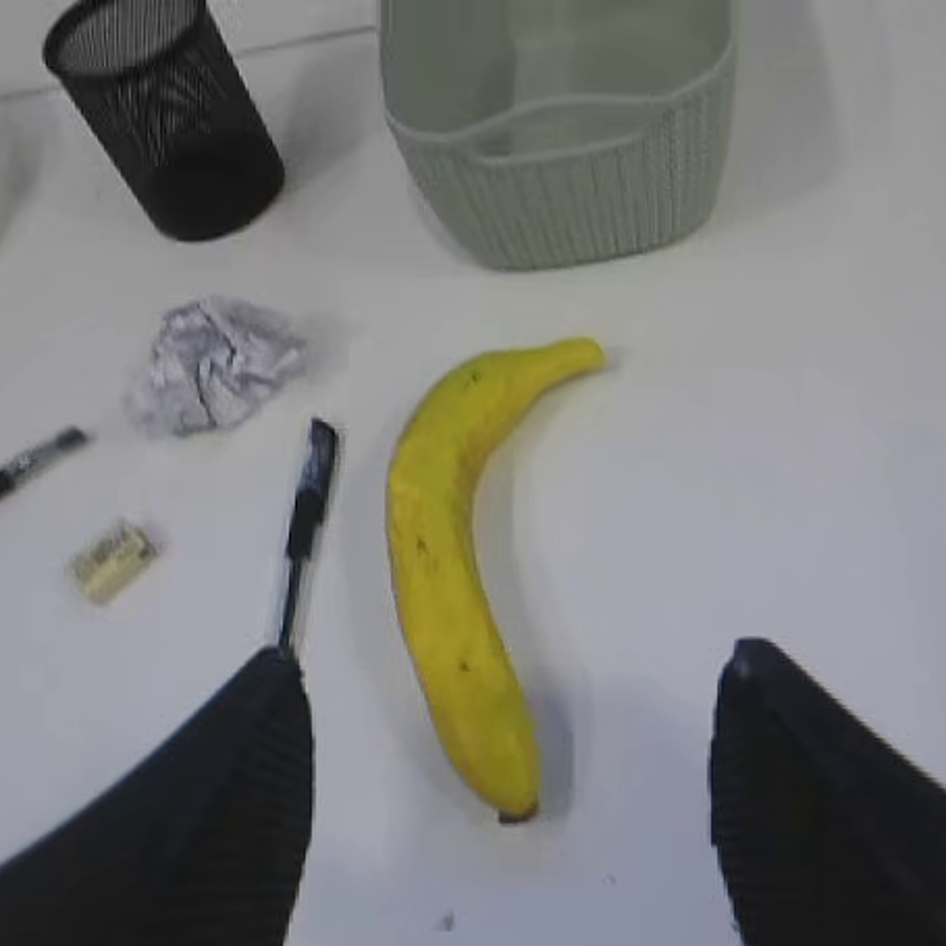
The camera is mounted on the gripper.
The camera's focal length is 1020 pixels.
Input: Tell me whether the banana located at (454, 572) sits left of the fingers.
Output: yes
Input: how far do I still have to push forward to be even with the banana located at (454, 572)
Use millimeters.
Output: Still 216 millimeters.
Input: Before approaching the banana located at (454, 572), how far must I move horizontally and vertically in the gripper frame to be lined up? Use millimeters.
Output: Move 14 millimeters left and 115 millimeters down.
